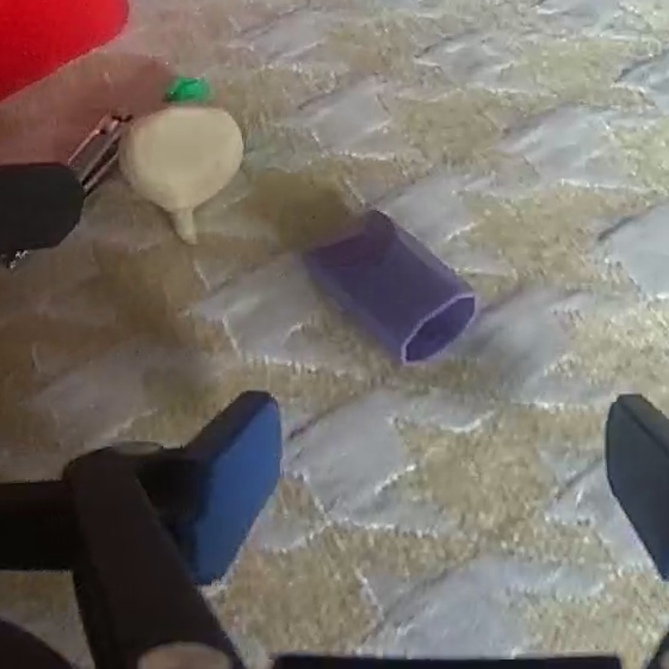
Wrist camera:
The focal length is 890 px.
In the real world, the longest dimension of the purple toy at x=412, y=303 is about 3.5 cm.
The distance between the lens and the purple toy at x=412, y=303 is 18.5 cm.
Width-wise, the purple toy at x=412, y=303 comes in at 2.2 cm.
